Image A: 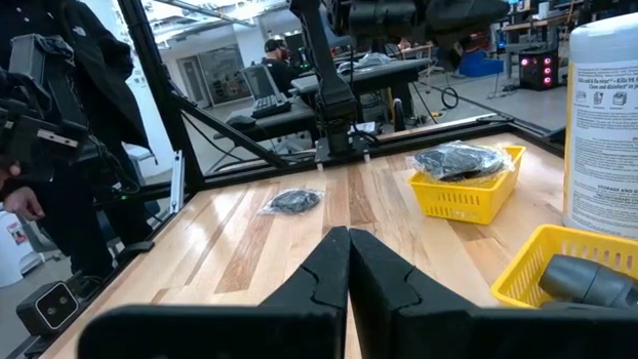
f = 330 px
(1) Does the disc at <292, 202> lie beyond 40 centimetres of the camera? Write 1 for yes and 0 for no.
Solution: 1
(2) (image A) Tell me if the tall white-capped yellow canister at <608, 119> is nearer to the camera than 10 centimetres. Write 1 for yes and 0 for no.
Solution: 0
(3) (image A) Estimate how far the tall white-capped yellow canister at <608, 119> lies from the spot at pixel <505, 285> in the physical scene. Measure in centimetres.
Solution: About 18 centimetres, straight-line.
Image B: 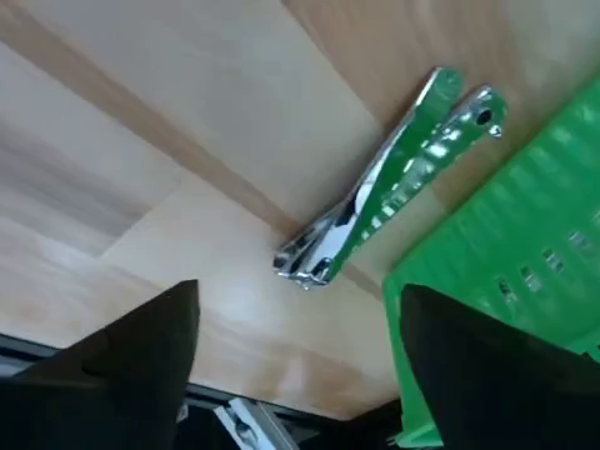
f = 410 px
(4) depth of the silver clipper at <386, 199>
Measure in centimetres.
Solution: 12 centimetres.
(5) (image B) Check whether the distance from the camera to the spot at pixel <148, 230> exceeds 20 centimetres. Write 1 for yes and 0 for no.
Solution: 0
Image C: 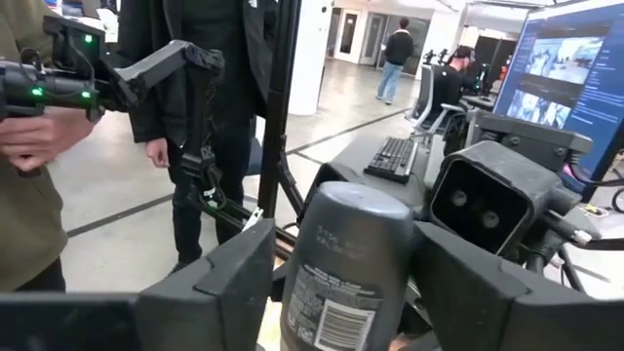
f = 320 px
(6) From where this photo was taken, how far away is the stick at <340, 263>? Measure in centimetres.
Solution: I'd estimate 9 centimetres.
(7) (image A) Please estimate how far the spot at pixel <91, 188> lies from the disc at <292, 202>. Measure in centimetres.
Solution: approx 56 centimetres
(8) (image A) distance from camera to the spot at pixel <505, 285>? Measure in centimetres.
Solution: Approximately 27 centimetres.
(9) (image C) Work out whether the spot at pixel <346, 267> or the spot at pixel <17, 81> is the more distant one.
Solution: the spot at pixel <17, 81>
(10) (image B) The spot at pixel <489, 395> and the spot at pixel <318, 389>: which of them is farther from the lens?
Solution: The spot at pixel <318, 389> lies farther out.
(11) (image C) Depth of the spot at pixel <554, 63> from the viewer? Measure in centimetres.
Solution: It's 90 centimetres away.
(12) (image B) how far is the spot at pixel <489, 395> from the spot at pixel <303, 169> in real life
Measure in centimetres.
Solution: Roughly 7 centimetres.
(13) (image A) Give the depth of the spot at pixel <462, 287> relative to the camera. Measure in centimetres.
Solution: 34 centimetres or so.
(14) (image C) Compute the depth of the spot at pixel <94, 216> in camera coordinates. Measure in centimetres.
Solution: 201 centimetres.
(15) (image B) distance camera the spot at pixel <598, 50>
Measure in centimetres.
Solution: Somewhere near 11 centimetres.
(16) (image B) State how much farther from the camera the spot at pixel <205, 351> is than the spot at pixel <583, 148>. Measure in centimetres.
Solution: The spot at pixel <205, 351> sits 6 centimetres further back.
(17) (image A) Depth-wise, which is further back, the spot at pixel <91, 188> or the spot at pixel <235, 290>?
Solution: Probably the spot at pixel <91, 188>.
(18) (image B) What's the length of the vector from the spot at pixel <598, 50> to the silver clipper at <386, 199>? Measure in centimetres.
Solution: Looks like 6 centimetres.
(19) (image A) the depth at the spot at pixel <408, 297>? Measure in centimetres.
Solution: Close to 6 centimetres.
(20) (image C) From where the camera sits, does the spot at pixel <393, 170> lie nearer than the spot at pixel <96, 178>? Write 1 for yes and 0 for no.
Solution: 1
